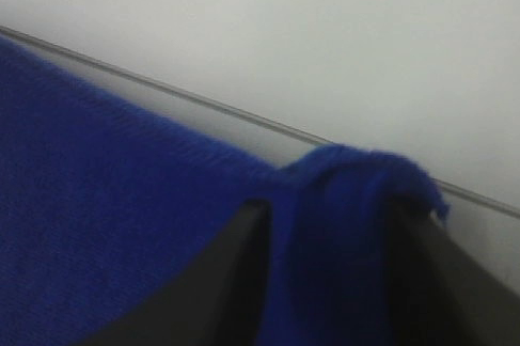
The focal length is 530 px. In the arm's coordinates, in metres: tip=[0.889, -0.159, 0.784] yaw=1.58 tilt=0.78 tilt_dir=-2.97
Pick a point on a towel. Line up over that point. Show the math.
Towel: at (105, 193)
Spot straight below the gripper: (346, 260)
Error right in the image ≈ -0.078 m
Error up in the image ≈ 0.022 m
Image right, in the arm's axes = (cos(yaw), sin(yaw)) = (cos(1.58), sin(1.58)) = (-0.009, 1.000)
Image up, in the arm's axes = (-sin(yaw), cos(yaw)) = (-1.000, -0.009)
Move = error right * image right + error up * image up = -0.078 * (-0.009, 1.000) + 0.022 * (-1.000, -0.009) = (-0.021, -0.078) m
New position = tip + move = (0.889, -0.159) + (-0.021, -0.078) = (0.868, -0.237) m
Distance to move = sqrt((-0.021)^2 + (-0.078)^2) = 0.081 m
Lined up already (within 0.02 m)? 0.081 >= 0.02, so no
